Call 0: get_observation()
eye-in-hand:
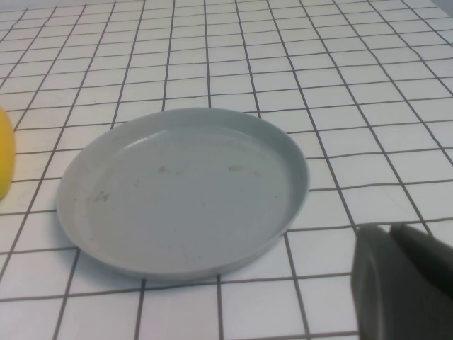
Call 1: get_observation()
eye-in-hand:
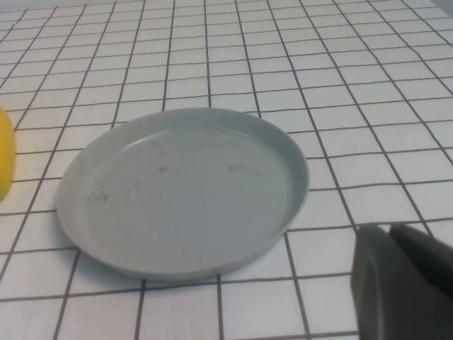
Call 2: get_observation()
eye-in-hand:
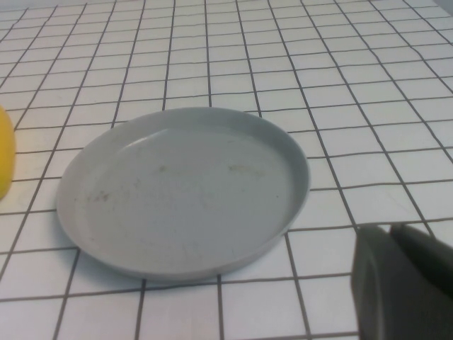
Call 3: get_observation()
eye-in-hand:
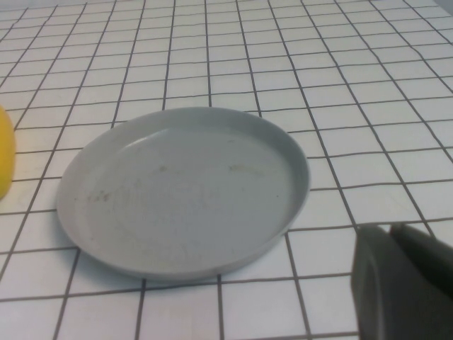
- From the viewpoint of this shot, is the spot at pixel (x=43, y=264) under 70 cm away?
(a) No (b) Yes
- b
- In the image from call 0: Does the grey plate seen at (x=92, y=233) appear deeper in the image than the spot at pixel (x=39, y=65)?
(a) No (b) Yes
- a
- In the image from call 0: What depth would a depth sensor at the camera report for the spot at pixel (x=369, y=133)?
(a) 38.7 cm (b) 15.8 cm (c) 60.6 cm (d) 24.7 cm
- a
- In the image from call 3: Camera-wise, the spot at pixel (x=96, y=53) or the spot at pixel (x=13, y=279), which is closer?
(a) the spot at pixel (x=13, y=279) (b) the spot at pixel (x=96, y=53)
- a
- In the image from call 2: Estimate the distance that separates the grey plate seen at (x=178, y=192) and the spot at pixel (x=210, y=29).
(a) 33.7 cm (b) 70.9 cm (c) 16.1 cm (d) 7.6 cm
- a
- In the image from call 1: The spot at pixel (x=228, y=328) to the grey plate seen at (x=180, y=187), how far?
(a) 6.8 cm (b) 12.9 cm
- b
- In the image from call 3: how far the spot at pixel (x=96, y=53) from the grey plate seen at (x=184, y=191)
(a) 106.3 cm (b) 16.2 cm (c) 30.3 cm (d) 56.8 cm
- c
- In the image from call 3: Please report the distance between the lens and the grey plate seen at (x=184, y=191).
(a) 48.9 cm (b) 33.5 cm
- b
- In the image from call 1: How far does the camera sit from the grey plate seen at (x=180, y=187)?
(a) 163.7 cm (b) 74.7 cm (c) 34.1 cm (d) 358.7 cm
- c
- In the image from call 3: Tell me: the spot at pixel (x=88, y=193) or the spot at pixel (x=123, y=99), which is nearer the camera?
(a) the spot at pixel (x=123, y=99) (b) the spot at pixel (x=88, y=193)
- b
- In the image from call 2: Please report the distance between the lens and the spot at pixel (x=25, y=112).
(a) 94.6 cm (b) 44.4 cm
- b
